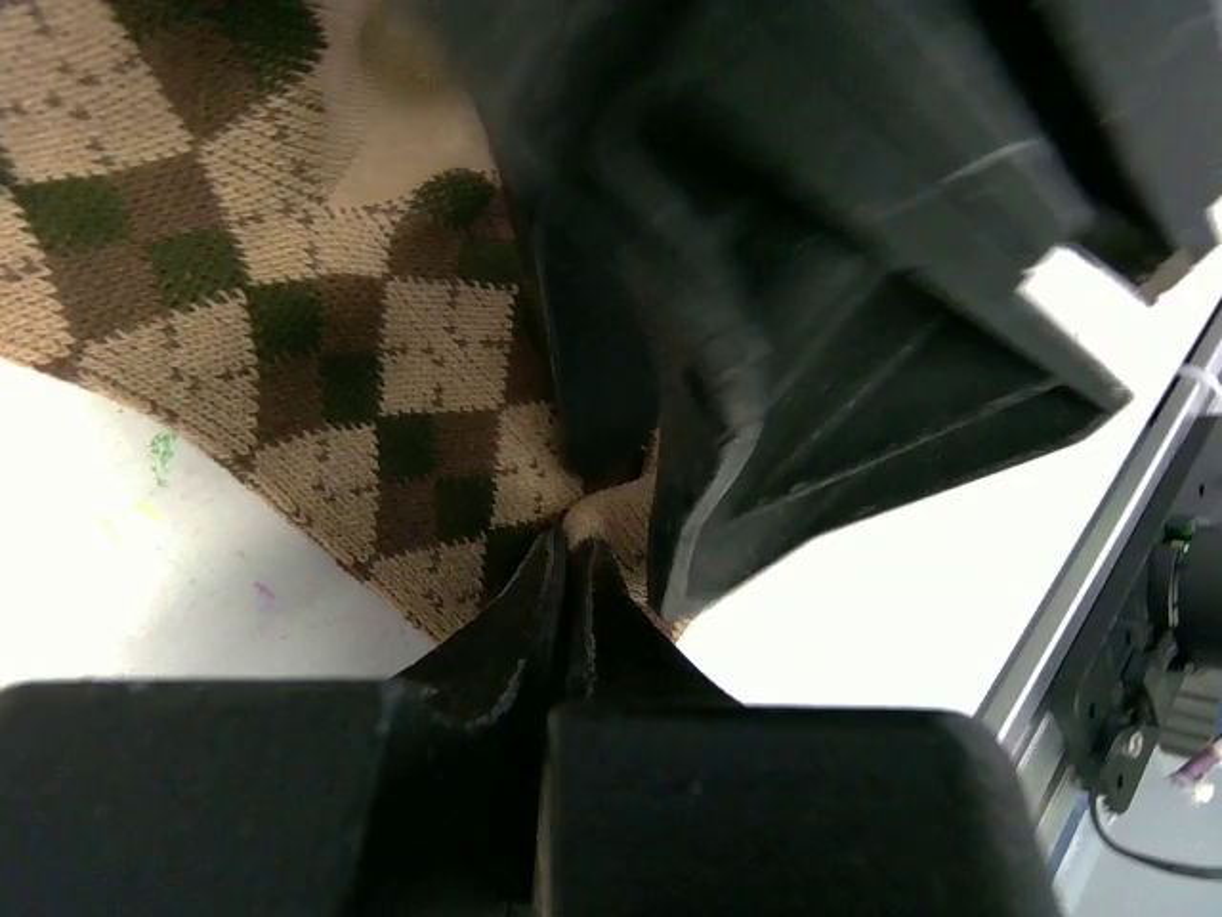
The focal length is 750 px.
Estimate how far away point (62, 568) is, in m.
0.115
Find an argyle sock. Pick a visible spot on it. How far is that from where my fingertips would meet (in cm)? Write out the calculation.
Where the fingertips would meet: pixel (578, 552), depth ≈ 14.9 cm
Argyle sock: pixel (287, 325), depth ≈ 12.2 cm
Forward = object depth − fingertip depth = 12.2 − 14.9 = -2.7 cm
Right of the fingertips ≈ -4.7 cm
Down from the fingertips ≈ -4.0 cm
Distance = √(forward² + right² + down²) = √((-2.7)² + (-4.7)² + (-4.0)²) = 6.7 cm
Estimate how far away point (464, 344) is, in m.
0.142
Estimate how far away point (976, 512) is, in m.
0.261
